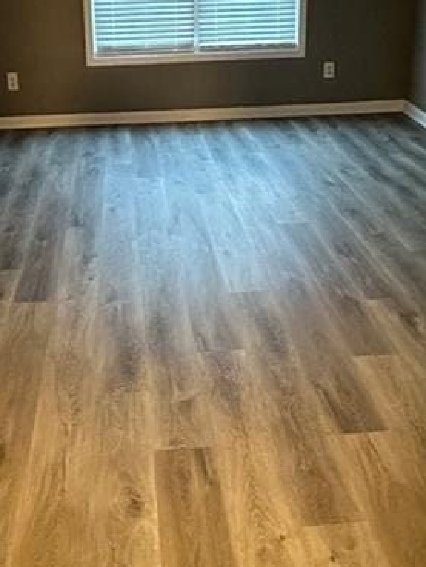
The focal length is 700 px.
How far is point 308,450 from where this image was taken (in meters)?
2.12

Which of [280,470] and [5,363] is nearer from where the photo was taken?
[280,470]

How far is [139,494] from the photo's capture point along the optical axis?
6.45 feet

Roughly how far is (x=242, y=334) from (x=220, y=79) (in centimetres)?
312

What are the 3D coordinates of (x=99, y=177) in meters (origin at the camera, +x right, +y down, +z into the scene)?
(-0.70, -0.66, 4.23)

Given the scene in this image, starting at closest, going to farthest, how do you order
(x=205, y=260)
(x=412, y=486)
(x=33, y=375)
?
(x=412, y=486), (x=33, y=375), (x=205, y=260)

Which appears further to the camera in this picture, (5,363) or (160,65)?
(160,65)

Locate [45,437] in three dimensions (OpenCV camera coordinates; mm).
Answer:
(-504, 450, 2156)

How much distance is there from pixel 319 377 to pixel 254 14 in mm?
3569

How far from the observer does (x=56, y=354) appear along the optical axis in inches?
100

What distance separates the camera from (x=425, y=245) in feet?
11.1

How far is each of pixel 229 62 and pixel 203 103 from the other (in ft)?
1.25

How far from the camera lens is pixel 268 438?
217 centimetres

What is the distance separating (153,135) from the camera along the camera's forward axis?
16.4ft

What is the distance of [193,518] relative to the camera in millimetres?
1897

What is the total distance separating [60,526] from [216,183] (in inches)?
102

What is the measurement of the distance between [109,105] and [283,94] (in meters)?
1.37

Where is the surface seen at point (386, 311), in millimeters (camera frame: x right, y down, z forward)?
(677, 96, 2831)

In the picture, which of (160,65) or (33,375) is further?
(160,65)

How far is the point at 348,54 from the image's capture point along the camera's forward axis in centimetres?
530

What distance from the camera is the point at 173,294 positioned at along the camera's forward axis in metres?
2.94

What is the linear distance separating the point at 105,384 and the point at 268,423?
0.56m

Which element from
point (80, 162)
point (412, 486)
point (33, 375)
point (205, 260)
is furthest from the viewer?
point (80, 162)
